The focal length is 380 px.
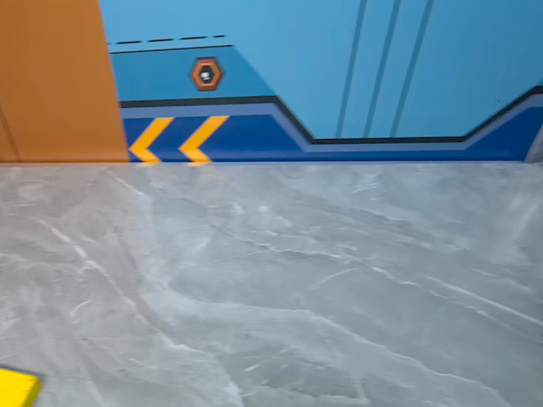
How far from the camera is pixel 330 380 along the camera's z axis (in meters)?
0.320

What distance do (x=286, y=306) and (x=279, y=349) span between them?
0.047 m

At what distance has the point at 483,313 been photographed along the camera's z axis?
394 millimetres

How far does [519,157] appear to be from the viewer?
647 millimetres

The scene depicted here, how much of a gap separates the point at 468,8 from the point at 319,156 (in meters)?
0.226

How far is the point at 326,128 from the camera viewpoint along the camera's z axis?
605mm

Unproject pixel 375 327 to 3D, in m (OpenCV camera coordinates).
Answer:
(0.089, 0.106, 0.367)

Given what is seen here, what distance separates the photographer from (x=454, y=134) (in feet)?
2.045

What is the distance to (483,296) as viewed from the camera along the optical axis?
408 millimetres

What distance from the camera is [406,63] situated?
1.860ft

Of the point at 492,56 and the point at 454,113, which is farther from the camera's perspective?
the point at 454,113

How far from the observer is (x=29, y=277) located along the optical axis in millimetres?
369

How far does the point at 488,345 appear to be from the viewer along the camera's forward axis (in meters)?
0.366

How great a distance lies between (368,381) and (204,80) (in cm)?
41.6

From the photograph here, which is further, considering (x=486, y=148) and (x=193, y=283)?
(x=486, y=148)

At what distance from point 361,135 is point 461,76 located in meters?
0.128

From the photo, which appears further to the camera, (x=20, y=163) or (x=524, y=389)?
(x=20, y=163)

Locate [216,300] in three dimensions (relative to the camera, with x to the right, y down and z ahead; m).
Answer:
(-0.057, 0.091, 0.370)

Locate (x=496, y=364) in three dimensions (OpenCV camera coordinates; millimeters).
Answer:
(176, 126, 352)

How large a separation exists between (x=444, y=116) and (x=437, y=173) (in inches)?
3.20

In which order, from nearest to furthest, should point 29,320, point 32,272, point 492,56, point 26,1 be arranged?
point 29,320
point 32,272
point 26,1
point 492,56

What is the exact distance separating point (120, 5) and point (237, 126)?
8.70 inches

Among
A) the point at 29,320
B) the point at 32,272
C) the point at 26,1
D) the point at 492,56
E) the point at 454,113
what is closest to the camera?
the point at 29,320
